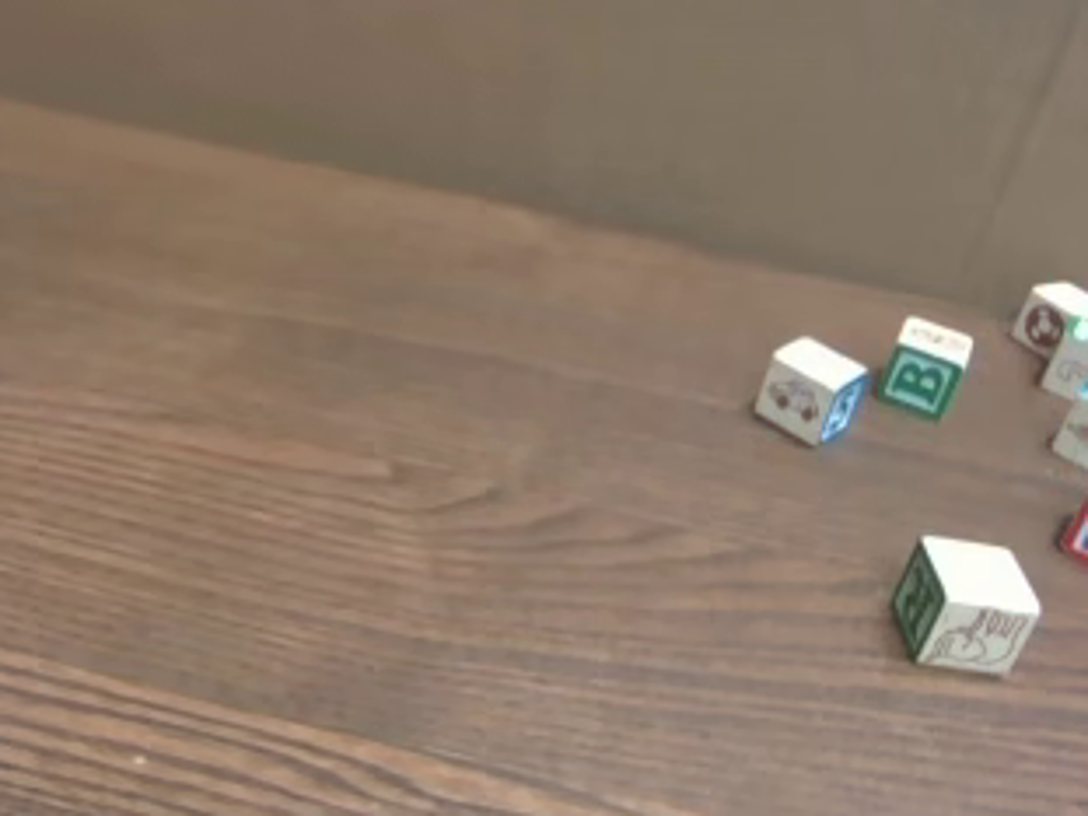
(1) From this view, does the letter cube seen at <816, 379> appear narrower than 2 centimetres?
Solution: No
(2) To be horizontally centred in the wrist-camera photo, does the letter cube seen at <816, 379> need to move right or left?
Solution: left
